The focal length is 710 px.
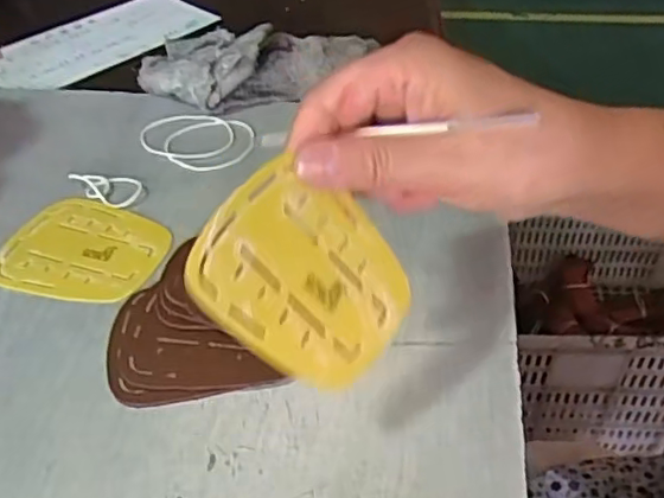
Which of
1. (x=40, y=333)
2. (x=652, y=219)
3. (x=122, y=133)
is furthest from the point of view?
(x=122, y=133)

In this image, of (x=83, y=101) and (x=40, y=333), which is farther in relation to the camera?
(x=83, y=101)

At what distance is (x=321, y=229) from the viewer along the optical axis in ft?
0.920

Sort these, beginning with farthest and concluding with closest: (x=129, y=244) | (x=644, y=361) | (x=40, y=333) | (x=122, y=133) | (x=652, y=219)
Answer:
(x=644, y=361) → (x=122, y=133) → (x=129, y=244) → (x=40, y=333) → (x=652, y=219)

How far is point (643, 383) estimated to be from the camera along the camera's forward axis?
0.987m

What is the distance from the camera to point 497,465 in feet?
0.920

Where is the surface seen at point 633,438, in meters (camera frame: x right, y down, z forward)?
(0.459, 0.288, 1.066)

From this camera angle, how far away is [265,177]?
269mm

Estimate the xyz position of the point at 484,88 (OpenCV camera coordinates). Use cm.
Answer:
(5.8, -6.1, 27.0)

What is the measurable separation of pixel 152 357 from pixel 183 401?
0.027 metres

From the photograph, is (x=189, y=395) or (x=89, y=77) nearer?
(x=189, y=395)

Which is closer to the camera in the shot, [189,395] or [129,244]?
[189,395]

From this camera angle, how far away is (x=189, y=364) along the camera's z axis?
0.319 m

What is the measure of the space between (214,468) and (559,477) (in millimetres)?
235

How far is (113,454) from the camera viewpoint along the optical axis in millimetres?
294

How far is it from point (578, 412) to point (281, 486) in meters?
0.860

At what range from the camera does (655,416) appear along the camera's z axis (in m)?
1.031

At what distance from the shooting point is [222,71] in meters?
0.468

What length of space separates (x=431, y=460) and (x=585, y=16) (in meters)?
2.264

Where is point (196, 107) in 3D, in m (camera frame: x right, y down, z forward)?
(-0.091, -0.095, 0.476)

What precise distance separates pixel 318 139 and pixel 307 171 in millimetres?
13

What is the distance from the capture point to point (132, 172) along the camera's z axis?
43.2 centimetres

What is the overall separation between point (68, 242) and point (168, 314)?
0.298 ft
